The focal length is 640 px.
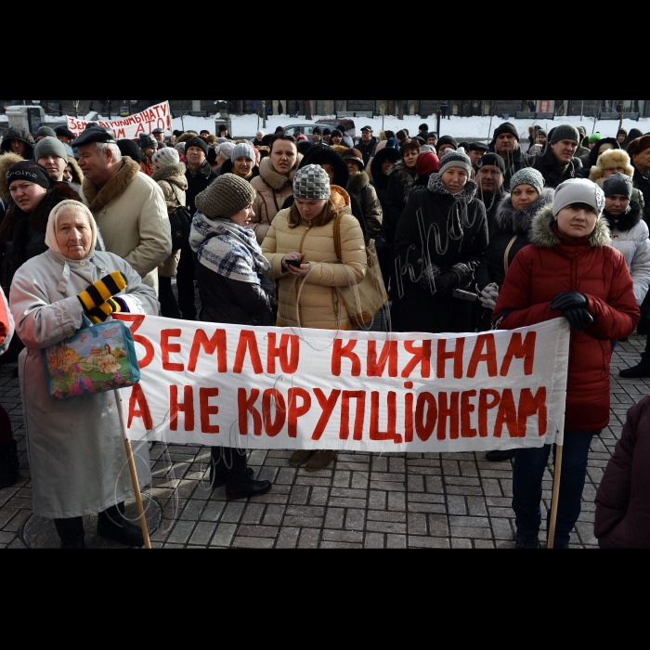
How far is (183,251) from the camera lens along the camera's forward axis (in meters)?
6.84

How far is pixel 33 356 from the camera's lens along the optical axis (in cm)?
318

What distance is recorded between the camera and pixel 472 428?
3316 millimetres

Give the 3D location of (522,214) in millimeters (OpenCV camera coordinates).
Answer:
(1299, -730, 4219)

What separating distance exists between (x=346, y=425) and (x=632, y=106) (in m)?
44.6

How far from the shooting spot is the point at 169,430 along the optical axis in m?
3.37

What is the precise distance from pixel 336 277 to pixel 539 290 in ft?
4.56

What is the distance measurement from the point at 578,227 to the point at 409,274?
186 cm

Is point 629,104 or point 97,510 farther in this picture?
point 629,104

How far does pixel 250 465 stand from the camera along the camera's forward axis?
4457 mm

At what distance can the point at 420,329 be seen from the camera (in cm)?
493

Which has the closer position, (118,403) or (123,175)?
(118,403)

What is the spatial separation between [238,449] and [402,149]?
16.0 ft

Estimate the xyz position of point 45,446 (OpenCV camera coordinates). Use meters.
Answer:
(-1.42, 0.61, 3.25)

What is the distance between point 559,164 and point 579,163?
1146mm

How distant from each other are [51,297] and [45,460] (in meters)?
0.83

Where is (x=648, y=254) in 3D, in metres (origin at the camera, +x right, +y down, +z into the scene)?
(2.44, -0.53, 4.83)

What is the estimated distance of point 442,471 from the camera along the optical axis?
4.37 meters

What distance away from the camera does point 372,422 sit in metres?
3.35

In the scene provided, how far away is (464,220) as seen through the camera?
4.68 meters

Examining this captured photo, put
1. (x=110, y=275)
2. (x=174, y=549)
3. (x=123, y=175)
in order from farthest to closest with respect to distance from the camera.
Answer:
(x=123, y=175)
(x=174, y=549)
(x=110, y=275)

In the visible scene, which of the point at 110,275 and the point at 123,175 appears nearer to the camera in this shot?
the point at 110,275

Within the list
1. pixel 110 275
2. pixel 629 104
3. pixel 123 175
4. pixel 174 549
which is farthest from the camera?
pixel 629 104
